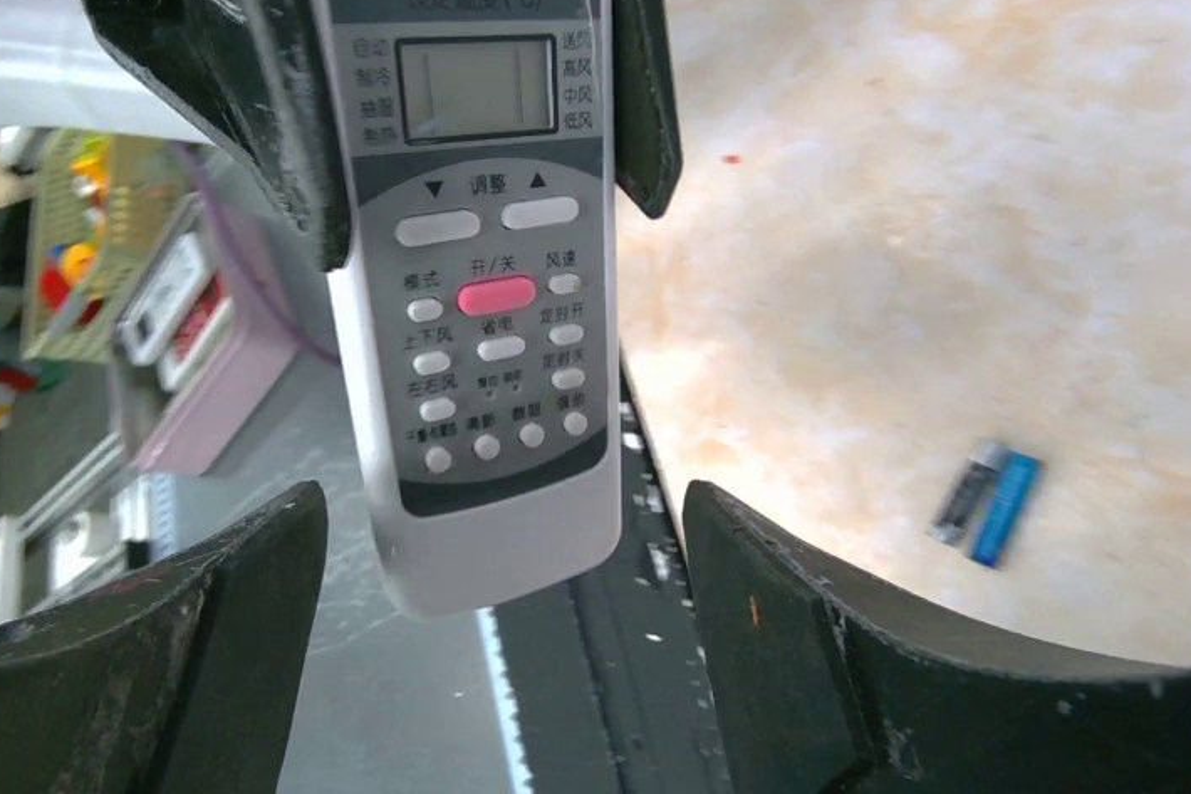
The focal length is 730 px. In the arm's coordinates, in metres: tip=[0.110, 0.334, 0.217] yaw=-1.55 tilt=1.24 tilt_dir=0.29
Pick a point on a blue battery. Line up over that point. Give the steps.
Blue battery: pixel (1020, 474)
Going straight down, the gripper lands at: (506, 496)
Error right in the image ≈ 0.080 m
Error up in the image ≈ 0.023 m
Image right, in the arm's axes = (cos(yaw), sin(yaw)) = (cos(-1.55), sin(-1.55)) = (0.021, -1.000)
Image up, in the arm's axes = (-sin(yaw), cos(yaw)) = (1.000, 0.021)
Move = error right × image right + error up × image up = 0.080 × (0.021, -1.000) + 0.023 × (1.000, 0.021) = (0.025, -0.080) m
Target = tip + move = (0.110, 0.334) + (0.025, -0.080) = (0.135, 0.254) m
Length of the move = √(0.025² + (-0.080)²) = 0.084 m
Lined up before the move (within 0.02 m)? 0.084 ≥ 0.02, so no
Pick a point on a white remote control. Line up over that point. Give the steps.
White remote control: pixel (473, 96)
Going straight down, the gripper lands at: (506, 496)
Error right in the image ≈ 0.027 m, after correcting for the viewing angle (in raw pixels, the point is left of the landing spot)
Error up in the image ≈ 0.056 m
Image right, in the arm's axes = (cos(yaw), sin(yaw)) = (cos(-1.55), sin(-1.55)) = (0.021, -1.000)
Image up, in the arm's axes = (-sin(yaw), cos(yaw)) = (1.000, 0.021)
Move = error right × image right + error up × image up = 0.027 × (0.021, -1.000) + 0.056 × (1.000, 0.021) = (0.057, -0.026) m
Target = tip + move = (0.110, 0.334) + (0.057, -0.026) = (0.167, 0.308) m
Length of the move = √(0.057² + (-0.026)²) = 0.063 m
Lined up before the move (within 0.02 m)? 0.063 ≥ 0.02, so no
